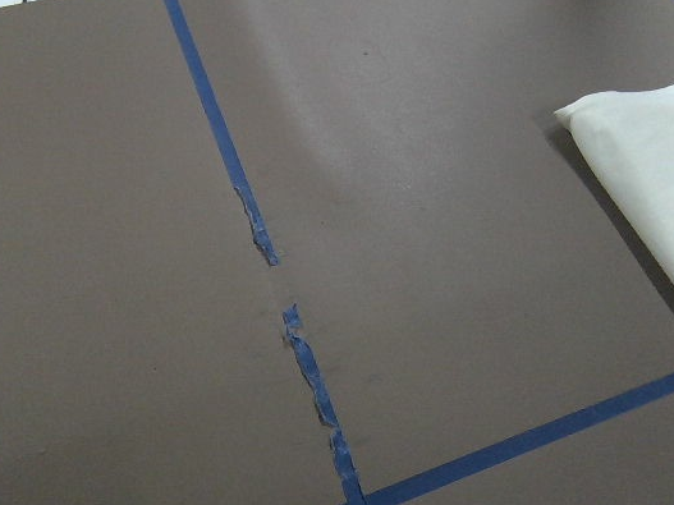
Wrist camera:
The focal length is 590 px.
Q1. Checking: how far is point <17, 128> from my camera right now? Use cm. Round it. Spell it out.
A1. Thirty-eight centimetres

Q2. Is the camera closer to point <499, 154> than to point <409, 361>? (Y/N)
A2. N

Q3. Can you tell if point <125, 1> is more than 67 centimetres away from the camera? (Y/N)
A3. N

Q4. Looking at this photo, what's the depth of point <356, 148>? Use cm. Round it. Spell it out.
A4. Forty centimetres

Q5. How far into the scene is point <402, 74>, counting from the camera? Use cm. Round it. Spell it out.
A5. Forty-four centimetres

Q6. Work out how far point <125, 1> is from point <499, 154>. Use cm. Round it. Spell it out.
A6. Twenty-nine centimetres

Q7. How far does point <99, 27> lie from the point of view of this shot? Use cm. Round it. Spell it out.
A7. Forty-three centimetres

